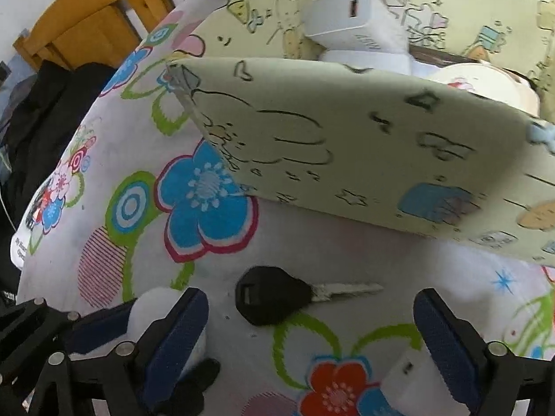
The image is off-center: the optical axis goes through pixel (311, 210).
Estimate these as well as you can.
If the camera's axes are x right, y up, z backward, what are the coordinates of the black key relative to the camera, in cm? -2.0, -4.0, -13.1
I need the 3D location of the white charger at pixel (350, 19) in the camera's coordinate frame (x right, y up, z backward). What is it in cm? 2.2, 10.6, -11.8
